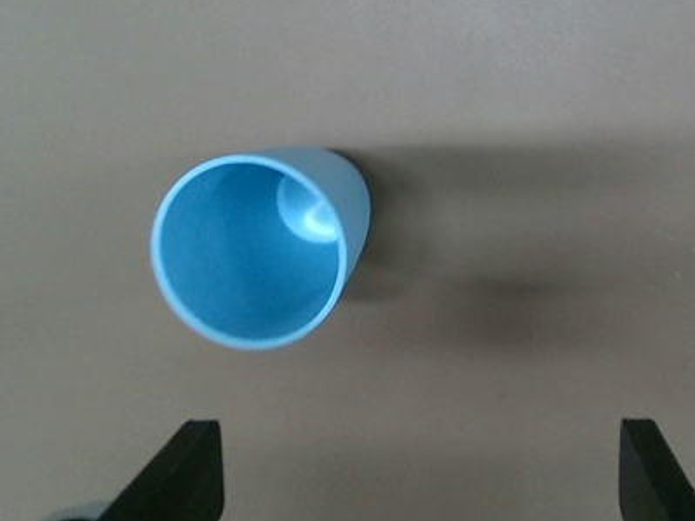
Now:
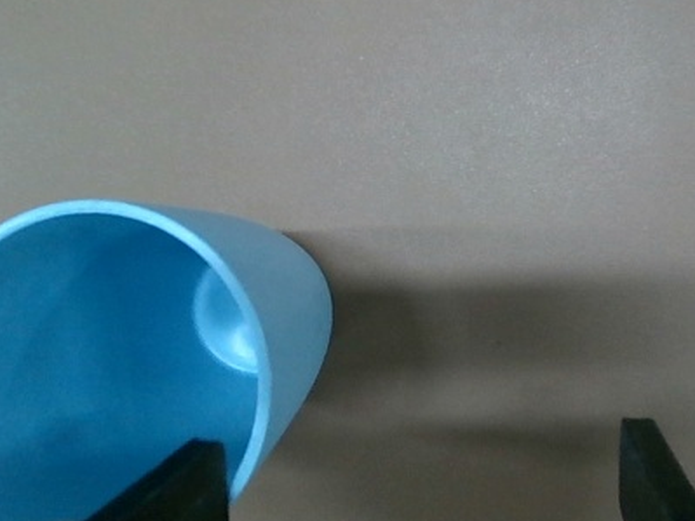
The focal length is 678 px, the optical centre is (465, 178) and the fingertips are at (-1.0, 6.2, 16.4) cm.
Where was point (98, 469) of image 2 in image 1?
[263, 306]
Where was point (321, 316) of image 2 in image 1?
[365, 206]
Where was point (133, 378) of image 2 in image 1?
[250, 255]
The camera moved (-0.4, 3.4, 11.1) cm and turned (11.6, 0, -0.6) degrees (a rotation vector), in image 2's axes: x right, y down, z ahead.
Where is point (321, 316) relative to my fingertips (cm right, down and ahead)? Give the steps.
Same point in image 1: (365, 206)
Lens distortion: small
Corrected for the turn = (365, 206) rotated by (-11.6, 0, 0.6) degrees = (361, 346)
Parallax in x = 361 - 321 = 40 px
Pixels from centre = 361 - 465 = -104 px
Depth = (focal length · move right - pixels from centre · move ahead) / parallax = (678 · (-0.4) - (-104) · 11.1) / 40 = (-271.2 - (-1154.4)) / 40 = 883.2 / 40 = 22.1 cm
Right of the camera = (x - centre x) · depth / focal length = (321 - 465) · 22.1 / 678 = -4.7 cm
Down from the camera = (y - centre y) · depth / focal length = (316 - 178) · 22.1 / 678 = 4.5 cm
Offset = (right, down, depth) - fingertips = (-4.7, 4.5, 22.1) - (-1.0, 6.2, 16.4) = (-3.7, -1.7, 5.7) cm
Between the fingers? no
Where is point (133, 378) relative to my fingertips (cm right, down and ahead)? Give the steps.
Same point in image 1: (250, 255)
Lens distortion: small
Corrected for the turn = (250, 255) rotated by (-11.6, 0, 0.6) degrees = (239, 397)
Parallax in x = 239 - 133 = 106 px
Pixels from centre = 239 - 465 = -226 px
Depth = (focal length · move right - pixels from centre · move ahead) / parallax = (678 · (-0.4) - (-226) · 11.1) / 106 = (-271.2 - (-2508.6)) / 106 = 2237.4 / 106 = 21.1 cm
Right of the camera = (x - centre x) · depth / focal length = (133 - 465) · 21.1 / 678 = -10.3 cm
Down from the camera = (y - centre y) · depth / focal length = (378 - 178) · 21.1 / 678 = 6.2 cm
Offset = (right, down, depth) - fingertips = (-10.3, 6.2, 21.1) - (-1.0, 6.2, 16.4) = (-9.3, 0.0, 4.7) cm
Between the fingers? no
